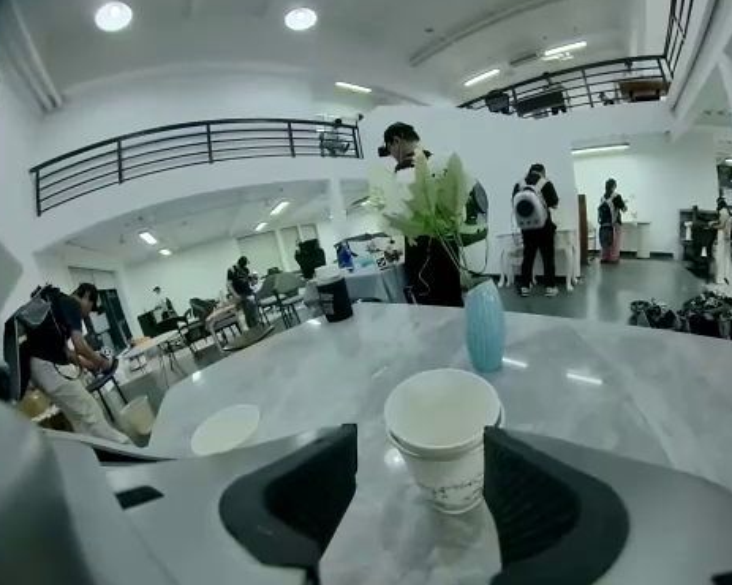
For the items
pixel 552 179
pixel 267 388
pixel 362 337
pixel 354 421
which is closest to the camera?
pixel 354 421

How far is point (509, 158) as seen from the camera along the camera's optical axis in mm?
2673

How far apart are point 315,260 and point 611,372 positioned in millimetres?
3846

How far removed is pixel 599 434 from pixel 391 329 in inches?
16.78

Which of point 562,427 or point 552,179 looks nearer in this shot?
point 562,427

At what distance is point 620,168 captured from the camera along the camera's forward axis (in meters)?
2.51

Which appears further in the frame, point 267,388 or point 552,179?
point 552,179

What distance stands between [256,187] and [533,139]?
13.994 ft

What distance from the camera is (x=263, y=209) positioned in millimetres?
4720

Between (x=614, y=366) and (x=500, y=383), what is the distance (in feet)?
0.53

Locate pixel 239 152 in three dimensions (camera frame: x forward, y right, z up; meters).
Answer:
(3.676, -2.186, 2.338)

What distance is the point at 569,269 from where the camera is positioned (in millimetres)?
2168

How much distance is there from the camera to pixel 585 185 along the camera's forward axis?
305.6 cm

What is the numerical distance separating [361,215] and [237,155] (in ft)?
9.07

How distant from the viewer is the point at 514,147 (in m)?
2.60

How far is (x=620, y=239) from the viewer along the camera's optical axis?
2590 millimetres

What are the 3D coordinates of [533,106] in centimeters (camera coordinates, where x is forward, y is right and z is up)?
(312.8, 285.0, 354.3)

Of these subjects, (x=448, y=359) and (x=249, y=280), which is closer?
(x=448, y=359)

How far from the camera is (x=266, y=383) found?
41.7 centimetres

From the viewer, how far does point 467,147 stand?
3.07m

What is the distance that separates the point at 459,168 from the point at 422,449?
0.933 ft

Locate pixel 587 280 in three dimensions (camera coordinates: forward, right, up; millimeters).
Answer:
(2301, 2845, 219)

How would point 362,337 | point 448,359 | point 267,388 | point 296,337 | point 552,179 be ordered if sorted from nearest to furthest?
point 448,359
point 267,388
point 362,337
point 296,337
point 552,179
